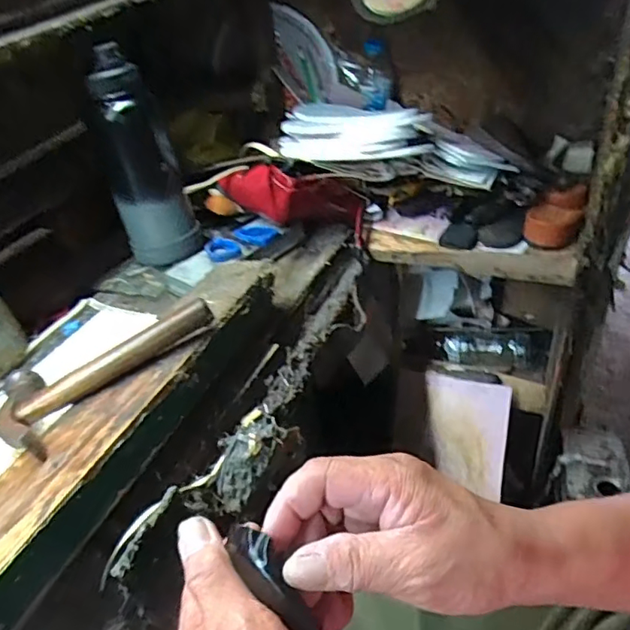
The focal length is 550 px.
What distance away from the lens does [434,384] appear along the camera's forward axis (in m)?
0.855

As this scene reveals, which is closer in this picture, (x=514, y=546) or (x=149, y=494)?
(x=514, y=546)

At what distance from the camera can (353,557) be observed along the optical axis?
260 mm

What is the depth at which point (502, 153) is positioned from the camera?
2.325 ft

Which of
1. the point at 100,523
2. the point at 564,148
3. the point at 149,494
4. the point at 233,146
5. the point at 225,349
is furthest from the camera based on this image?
the point at 233,146

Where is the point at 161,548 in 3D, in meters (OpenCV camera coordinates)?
(-0.112, 0.170, 0.404)

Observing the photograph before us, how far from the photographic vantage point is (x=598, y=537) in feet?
0.954

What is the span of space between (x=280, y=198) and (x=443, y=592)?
19.83 inches

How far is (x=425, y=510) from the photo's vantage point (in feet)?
0.876

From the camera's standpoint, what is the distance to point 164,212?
0.686m

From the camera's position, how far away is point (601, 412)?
1.295 meters

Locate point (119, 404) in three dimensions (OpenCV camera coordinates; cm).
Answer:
(-15.9, 7.3, 45.0)

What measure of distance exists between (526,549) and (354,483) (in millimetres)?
90

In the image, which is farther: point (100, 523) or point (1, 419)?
point (1, 419)

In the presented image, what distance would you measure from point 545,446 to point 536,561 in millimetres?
684

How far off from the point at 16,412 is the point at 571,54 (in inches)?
31.53

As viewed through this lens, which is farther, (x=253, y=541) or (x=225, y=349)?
(x=225, y=349)

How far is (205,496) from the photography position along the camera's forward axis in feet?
1.562

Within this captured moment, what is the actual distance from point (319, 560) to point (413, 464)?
65 mm

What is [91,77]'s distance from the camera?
602 mm

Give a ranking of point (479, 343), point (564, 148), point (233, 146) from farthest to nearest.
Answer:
point (233, 146) → point (479, 343) → point (564, 148)

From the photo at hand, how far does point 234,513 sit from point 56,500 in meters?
0.159

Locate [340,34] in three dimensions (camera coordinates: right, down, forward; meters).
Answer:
(0.040, -0.442, 0.871)
